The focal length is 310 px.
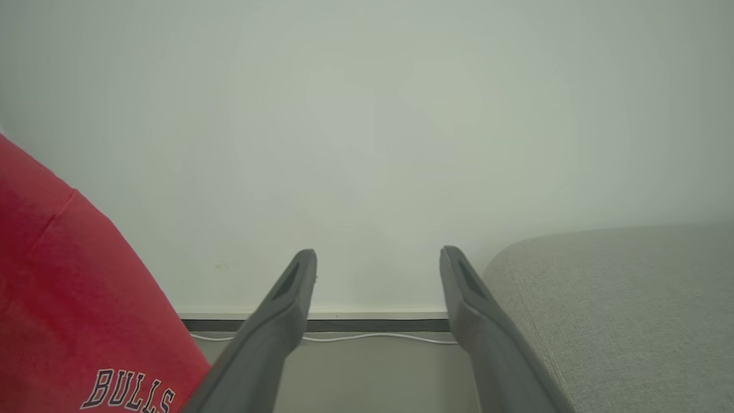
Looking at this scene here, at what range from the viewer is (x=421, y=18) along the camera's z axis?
0.473 meters

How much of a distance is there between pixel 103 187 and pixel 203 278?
0.978 feet

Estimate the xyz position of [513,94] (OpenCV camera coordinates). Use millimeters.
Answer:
(234, -180, 500)

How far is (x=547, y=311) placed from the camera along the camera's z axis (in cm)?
31.7

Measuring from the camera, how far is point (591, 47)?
456 mm

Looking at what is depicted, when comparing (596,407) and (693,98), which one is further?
(693,98)

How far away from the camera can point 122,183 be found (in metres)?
0.677

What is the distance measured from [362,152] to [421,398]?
501mm

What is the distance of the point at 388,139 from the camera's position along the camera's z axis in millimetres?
559

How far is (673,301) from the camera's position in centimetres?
27.0

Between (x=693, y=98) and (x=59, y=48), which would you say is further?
(x=59, y=48)

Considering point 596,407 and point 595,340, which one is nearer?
point 596,407

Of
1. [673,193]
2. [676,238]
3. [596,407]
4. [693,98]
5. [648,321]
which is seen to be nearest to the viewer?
[596,407]

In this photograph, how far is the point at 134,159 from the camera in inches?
25.44

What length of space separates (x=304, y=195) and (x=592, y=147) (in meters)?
0.529

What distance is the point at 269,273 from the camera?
2.420 ft

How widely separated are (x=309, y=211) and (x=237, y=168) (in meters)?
0.162

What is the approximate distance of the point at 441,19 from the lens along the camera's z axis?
47.0 centimetres

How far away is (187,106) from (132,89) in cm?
10.9

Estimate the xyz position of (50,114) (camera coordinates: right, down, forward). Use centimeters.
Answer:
(-64.3, -18.8, 62.2)

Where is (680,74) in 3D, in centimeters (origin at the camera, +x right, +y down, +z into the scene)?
(47.6, -20.1, 45.0)

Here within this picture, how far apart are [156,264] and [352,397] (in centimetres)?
58.3

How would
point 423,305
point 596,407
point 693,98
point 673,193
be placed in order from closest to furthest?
1. point 596,407
2. point 693,98
3. point 673,193
4. point 423,305
